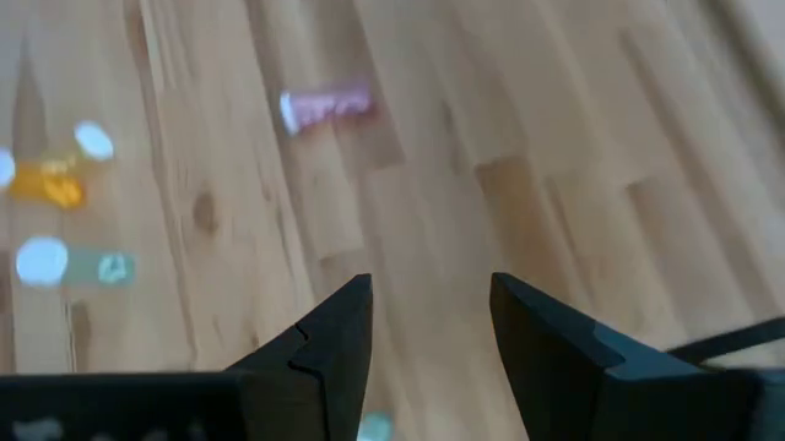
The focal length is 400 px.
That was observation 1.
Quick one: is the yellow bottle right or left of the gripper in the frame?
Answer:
Left.
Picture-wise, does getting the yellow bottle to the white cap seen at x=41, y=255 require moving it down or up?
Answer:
Down.
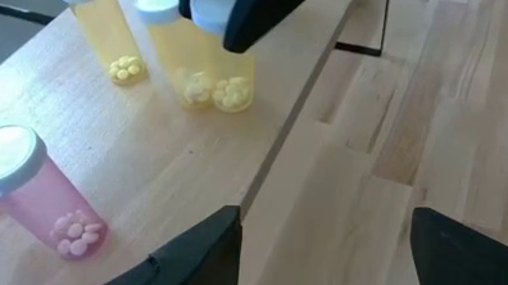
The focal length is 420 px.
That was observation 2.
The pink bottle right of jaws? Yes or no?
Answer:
No.
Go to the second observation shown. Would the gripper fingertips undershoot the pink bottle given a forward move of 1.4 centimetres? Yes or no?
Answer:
Yes.
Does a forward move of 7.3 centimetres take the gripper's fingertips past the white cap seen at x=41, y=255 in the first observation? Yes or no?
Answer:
No.
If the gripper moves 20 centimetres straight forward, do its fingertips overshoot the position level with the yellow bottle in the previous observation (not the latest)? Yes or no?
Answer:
Yes.
